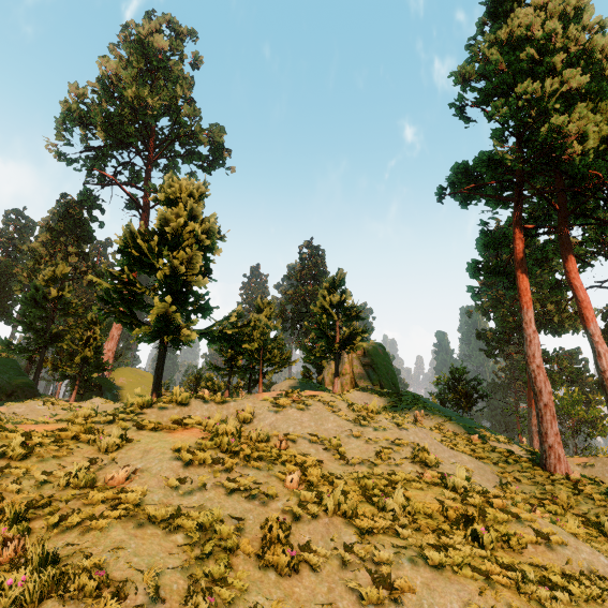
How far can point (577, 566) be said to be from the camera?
19.4 feet

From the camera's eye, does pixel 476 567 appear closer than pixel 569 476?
Yes

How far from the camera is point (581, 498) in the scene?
33.3 feet

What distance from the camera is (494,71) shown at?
621 inches

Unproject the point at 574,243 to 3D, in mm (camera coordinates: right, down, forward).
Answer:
(20440, -4516, 26568)

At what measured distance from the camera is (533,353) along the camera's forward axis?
529 inches

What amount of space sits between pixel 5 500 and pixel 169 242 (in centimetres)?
1050

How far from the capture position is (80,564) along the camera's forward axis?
375 centimetres

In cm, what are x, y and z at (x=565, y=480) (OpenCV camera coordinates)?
(838, 570, 1112)

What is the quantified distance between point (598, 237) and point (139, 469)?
35.9 m

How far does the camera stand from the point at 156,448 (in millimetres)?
6770

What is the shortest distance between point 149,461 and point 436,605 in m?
5.04

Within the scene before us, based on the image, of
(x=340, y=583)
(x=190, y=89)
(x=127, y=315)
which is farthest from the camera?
(x=190, y=89)

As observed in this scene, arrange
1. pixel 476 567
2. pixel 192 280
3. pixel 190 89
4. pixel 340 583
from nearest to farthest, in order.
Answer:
pixel 340 583 < pixel 476 567 < pixel 192 280 < pixel 190 89

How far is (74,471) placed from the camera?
17.9 ft

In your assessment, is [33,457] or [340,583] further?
[33,457]

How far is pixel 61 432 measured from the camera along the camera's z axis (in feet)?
23.7

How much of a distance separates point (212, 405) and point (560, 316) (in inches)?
2139

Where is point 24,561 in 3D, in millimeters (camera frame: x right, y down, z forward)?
(-3163, 2906, 3755)

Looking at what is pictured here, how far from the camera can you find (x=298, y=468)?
7.71 metres

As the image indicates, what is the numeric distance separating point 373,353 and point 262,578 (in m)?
21.6

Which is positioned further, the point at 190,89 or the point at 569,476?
the point at 190,89

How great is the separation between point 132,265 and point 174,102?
130 ft
